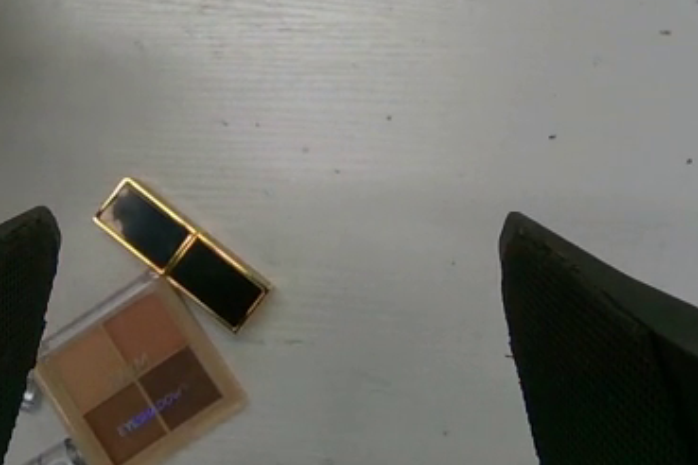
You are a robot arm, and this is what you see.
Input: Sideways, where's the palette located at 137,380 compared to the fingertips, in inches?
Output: left: 2.5
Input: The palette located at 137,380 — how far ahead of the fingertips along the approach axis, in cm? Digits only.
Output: 3.6
